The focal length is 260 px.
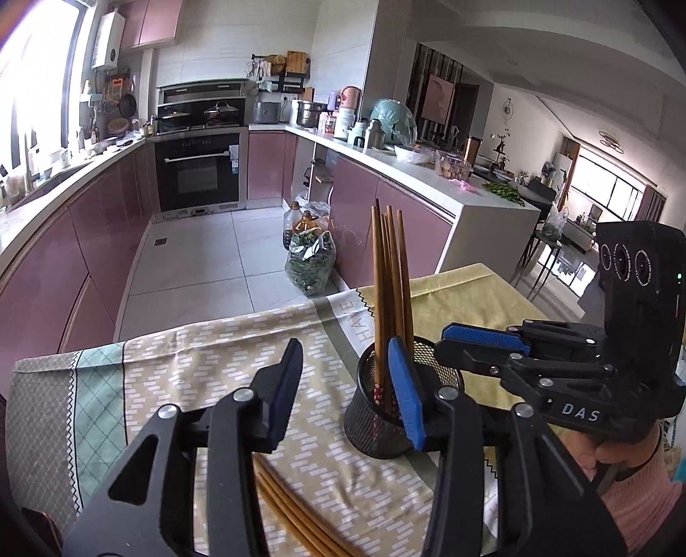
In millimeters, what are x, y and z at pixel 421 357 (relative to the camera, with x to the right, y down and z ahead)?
(68, 72, 221)

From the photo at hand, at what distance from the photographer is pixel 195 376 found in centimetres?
24.3

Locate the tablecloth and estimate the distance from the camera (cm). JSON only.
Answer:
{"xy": [206, 369], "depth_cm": 25.6}

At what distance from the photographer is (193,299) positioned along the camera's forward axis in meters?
1.31

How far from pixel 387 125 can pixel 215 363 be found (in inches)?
63.52

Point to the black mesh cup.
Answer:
(377, 429)

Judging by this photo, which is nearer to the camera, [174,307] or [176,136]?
[174,307]

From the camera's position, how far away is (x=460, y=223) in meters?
0.69

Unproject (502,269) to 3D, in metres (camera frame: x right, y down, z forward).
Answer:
(0.694, -0.033, 1.018)

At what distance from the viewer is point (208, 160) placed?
185.8 cm

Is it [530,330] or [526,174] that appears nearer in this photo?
[530,330]

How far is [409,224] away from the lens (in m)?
0.89

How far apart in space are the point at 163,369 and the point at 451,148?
9.739 ft

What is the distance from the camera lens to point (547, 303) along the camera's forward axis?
2.35 metres

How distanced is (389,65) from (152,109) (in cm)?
216.1

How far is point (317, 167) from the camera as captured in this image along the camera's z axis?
5.360ft

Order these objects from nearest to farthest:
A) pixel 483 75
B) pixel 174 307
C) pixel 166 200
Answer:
1. pixel 174 307
2. pixel 166 200
3. pixel 483 75

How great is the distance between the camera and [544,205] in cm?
170.8

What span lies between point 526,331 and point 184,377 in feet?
1.06
